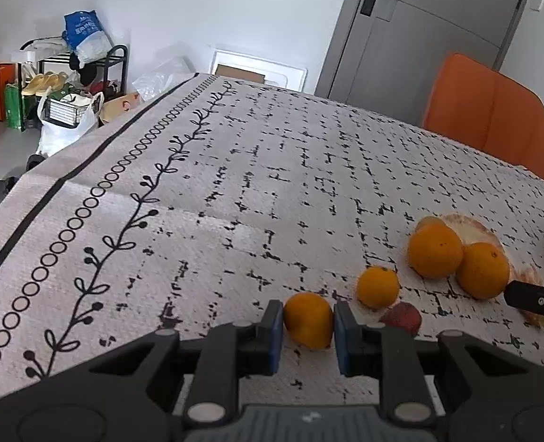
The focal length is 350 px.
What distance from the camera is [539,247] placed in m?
0.305

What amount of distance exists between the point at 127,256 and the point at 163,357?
0.116 metres

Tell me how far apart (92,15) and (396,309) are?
6.349 feet

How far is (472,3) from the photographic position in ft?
4.189

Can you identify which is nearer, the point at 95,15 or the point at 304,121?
the point at 304,121

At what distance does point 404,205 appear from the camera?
0.951ft

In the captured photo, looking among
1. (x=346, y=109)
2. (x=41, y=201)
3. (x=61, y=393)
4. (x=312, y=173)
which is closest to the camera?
(x=61, y=393)

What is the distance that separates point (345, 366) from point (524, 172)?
0.633 metres

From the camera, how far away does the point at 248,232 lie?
221 mm

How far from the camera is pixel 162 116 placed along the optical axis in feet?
1.103

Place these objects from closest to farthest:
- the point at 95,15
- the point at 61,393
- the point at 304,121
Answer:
the point at 61,393 < the point at 304,121 < the point at 95,15

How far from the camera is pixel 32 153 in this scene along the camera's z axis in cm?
147.5

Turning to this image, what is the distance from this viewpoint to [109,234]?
0.193 metres

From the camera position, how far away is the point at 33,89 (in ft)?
4.866

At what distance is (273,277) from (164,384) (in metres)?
0.121

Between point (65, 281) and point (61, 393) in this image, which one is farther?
point (65, 281)

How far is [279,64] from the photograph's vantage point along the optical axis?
1.596m

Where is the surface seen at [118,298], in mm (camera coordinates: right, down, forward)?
(-77, 37, 160)

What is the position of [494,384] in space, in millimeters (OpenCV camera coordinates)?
(47, 35, 58)

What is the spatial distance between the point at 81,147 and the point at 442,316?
302mm

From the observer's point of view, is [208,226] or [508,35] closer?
[208,226]

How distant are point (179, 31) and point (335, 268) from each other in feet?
5.599

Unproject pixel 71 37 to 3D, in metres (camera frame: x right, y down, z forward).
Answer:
(-0.989, -0.873, 1.324)
